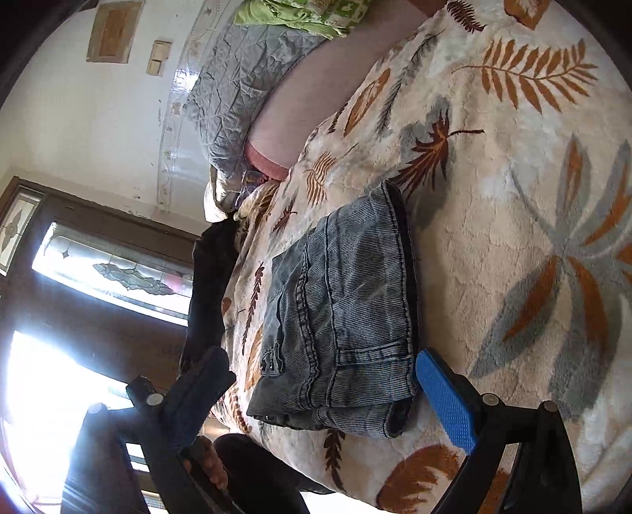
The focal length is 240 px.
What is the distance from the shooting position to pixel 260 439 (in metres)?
0.345

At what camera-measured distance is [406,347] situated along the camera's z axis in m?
0.139

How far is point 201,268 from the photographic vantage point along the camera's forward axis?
0.786 meters

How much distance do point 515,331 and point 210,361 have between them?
148 millimetres

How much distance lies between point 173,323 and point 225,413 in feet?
2.785

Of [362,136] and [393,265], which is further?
[362,136]

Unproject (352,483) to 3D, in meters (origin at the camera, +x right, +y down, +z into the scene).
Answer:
(0.029, 0.183, 0.159)

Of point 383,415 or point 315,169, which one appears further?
point 315,169

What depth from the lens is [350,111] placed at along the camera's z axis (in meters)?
0.404

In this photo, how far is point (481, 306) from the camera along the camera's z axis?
0.391ft

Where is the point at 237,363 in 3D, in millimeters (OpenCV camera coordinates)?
(-187, 192, 506)

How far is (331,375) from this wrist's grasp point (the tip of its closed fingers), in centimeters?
6.1

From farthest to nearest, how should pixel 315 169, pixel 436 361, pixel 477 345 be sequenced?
1. pixel 315 169
2. pixel 477 345
3. pixel 436 361

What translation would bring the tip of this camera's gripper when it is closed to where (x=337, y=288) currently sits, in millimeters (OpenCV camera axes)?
(13, -29, 67)

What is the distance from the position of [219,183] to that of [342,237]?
0.800 metres

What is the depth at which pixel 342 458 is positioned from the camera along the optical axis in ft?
0.580

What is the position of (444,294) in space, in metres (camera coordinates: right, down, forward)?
(0.083, 0.010, 0.146)

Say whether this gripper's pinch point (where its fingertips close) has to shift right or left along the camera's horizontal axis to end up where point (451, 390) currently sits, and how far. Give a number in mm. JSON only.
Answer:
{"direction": "right", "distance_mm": 47}

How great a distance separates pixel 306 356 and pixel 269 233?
45.3 cm

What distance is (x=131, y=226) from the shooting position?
3.850 feet

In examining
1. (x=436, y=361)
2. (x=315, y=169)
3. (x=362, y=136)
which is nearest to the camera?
(x=436, y=361)

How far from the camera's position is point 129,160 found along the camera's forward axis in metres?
0.915

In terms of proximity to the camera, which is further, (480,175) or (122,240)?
(122,240)

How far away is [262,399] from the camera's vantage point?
22.6 cm

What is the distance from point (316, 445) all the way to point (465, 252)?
0.229 metres

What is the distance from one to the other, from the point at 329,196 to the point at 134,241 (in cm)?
144.8

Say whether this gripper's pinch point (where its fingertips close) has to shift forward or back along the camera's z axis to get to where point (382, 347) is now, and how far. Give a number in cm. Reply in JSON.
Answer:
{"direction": "forward", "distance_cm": 2.3}
